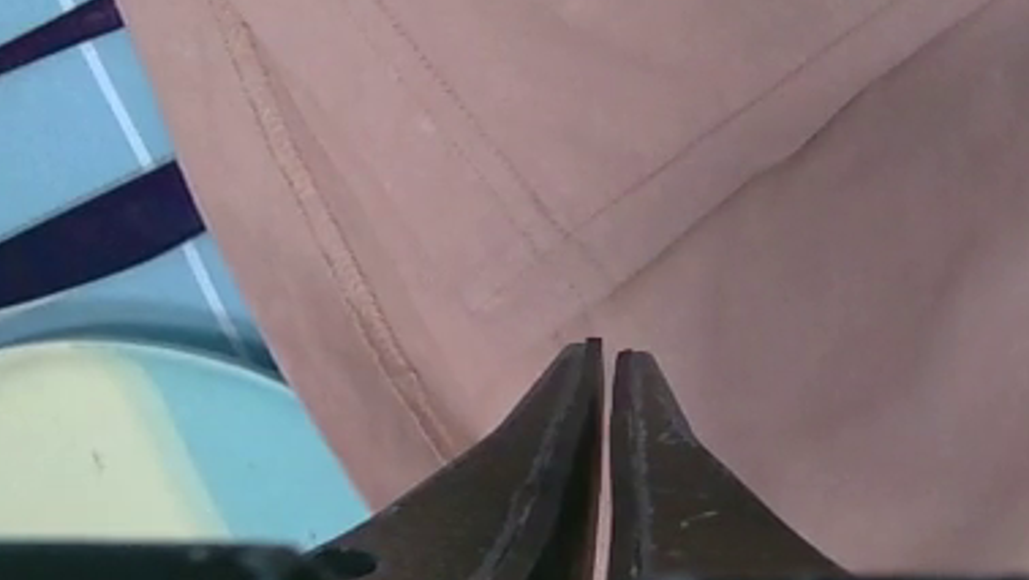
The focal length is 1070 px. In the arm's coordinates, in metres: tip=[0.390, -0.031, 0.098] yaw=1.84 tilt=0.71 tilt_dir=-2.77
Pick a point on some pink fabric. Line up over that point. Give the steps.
Pink fabric: pixel (954, 20)
Where the gripper would land: (657, 266)
Error right in the picture ≈ 0.060 m
Error up in the picture ≈ 0.052 m
Picture right, in the arm's axes = (cos(yaw), sin(yaw)) = (cos(1.84), sin(1.84)) = (-0.266, 0.964)
Picture up, in the arm's axes = (-sin(yaw), cos(yaw)) = (-0.964, -0.266)
Move = error right · picture right + error up · picture up = 0.060 · (-0.266, 0.964) + 0.052 · (-0.964, -0.266) = (-0.066, 0.044) m
New position = tip + move = (0.390, -0.031) + (-0.066, 0.044) = (0.324, 0.013) m
Distance to move = √((-0.066)² + 0.044²) = 0.079 m
Lined up before the move (within 0.02 m)? 0.079 ≥ 0.02, so no
